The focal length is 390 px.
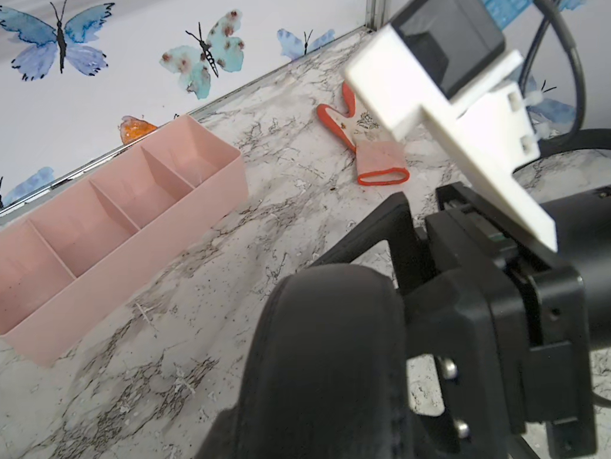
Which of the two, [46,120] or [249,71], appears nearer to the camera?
[46,120]

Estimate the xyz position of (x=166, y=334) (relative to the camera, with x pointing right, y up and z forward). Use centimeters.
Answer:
(-14.3, -10.0, 41.3)

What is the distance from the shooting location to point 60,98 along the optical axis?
515 millimetres

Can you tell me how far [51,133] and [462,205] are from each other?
55.9 cm

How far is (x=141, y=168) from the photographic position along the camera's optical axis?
502 millimetres

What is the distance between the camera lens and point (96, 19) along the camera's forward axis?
1.603ft

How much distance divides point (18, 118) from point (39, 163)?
6.7cm

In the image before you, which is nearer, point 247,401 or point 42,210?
point 247,401

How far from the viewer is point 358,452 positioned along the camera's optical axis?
2.78 inches

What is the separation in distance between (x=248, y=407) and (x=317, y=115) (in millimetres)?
551

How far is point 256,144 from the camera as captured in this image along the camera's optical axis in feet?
1.880

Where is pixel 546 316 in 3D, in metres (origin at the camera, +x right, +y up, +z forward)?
(0.073, -0.024, 0.122)

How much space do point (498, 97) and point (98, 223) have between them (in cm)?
47.8

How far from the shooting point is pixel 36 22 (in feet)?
1.474

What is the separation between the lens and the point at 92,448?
35.5 cm

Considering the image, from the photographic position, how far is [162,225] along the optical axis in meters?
0.420

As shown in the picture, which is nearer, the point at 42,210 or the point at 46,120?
the point at 42,210
